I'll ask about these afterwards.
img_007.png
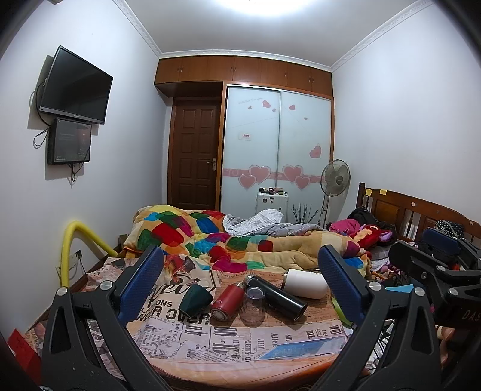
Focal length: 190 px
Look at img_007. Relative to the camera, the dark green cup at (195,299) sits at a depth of forty-two centimetres.
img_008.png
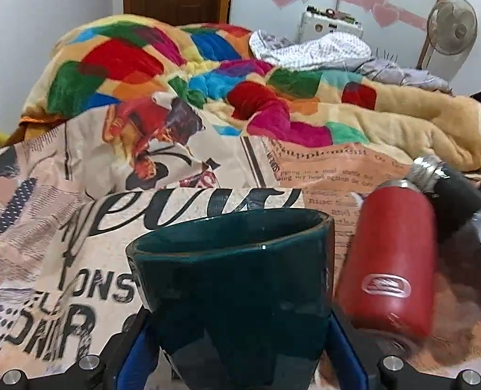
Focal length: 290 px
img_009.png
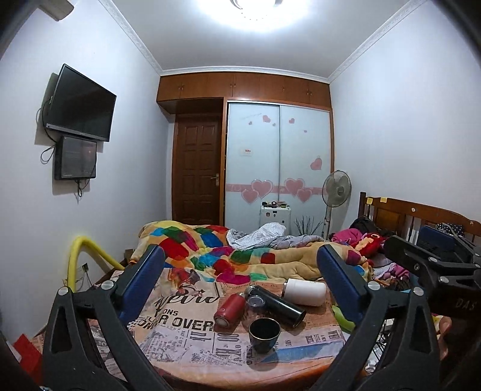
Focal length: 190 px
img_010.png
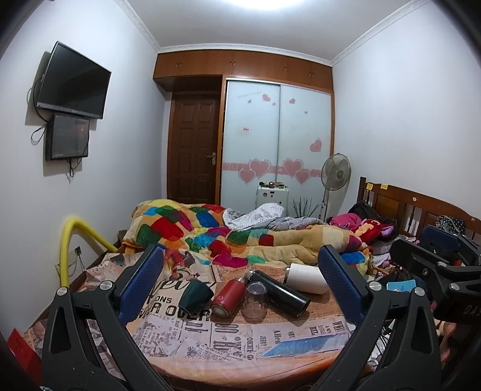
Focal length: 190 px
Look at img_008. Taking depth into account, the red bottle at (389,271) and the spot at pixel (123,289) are seventeen centimetres apart.
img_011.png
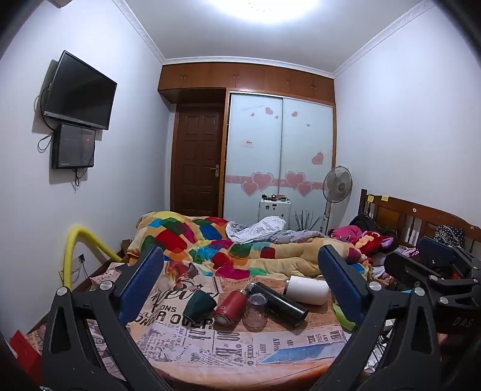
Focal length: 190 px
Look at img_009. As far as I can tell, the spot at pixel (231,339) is thirty-seven centimetres from the camera.
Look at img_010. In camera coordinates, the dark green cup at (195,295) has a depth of forty-one centimetres.
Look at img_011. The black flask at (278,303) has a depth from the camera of forty-four centimetres.
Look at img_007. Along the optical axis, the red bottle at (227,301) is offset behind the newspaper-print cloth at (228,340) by eight centimetres.
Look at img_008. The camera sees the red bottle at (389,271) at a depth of thirteen centimetres.
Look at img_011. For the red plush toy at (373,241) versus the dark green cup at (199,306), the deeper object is the red plush toy.
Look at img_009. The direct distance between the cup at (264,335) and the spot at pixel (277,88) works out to two hundred sixty-eight centimetres.
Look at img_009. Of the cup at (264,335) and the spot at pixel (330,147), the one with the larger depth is the spot at pixel (330,147).
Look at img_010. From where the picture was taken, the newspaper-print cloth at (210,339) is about thirty-three centimetres away.
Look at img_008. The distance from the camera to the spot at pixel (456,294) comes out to fourteen centimetres.
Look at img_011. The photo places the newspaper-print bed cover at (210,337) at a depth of thirty-six centimetres.
